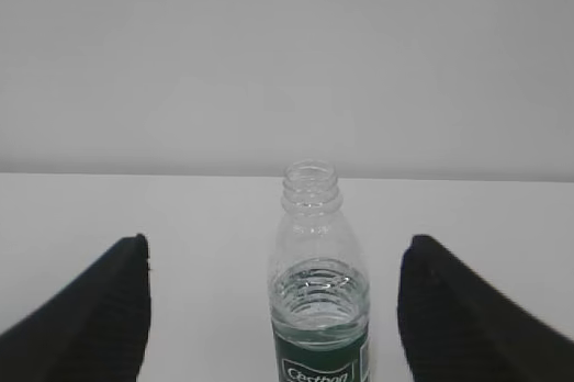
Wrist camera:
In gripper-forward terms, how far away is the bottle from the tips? 0.134 m
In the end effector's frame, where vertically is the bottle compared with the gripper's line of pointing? 0.113 m down
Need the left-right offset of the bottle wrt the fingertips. 0.028 m to the right
